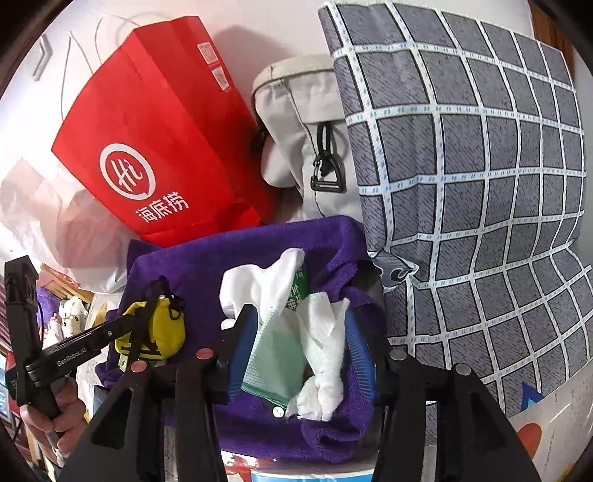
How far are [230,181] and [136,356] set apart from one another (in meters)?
0.214

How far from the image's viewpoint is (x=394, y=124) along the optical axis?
0.333 feet

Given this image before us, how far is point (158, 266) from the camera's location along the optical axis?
280mm

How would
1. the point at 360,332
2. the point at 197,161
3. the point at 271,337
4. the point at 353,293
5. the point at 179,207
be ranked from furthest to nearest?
1. the point at 179,207
2. the point at 197,161
3. the point at 353,293
4. the point at 271,337
5. the point at 360,332

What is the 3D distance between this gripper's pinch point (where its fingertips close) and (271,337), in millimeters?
29

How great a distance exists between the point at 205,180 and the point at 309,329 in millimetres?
169

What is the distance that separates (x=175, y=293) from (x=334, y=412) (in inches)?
9.73

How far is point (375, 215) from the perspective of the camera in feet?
0.437

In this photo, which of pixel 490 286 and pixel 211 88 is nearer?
pixel 490 286

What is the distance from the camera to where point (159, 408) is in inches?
1.97

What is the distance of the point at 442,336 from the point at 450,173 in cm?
11.1

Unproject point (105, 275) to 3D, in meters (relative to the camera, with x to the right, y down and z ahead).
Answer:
(-0.338, 0.040, 0.285)

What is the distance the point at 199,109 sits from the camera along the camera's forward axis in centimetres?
15.9

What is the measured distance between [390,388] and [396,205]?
3.97 inches

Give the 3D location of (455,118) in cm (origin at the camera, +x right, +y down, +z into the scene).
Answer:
(9.0, -7.8, 9.3)

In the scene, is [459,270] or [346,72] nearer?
[346,72]

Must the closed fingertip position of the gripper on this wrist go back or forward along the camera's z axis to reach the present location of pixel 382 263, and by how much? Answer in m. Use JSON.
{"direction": "forward", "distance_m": 0.021}

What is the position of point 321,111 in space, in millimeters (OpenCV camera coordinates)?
(15, -110, 153)

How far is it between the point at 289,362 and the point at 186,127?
20.4 cm

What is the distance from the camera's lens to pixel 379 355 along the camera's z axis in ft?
0.242

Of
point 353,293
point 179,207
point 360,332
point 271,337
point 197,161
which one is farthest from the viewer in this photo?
point 179,207

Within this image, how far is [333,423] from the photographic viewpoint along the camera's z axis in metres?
0.115

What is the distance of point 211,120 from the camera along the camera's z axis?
175mm

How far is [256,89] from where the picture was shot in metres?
0.160

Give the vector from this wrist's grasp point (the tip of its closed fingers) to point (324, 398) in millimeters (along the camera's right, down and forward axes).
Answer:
(13, 55, -7)

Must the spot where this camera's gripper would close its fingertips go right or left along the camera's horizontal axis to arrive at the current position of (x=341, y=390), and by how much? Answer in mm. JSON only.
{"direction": "right", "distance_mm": 25}

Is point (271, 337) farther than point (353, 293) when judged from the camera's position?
No
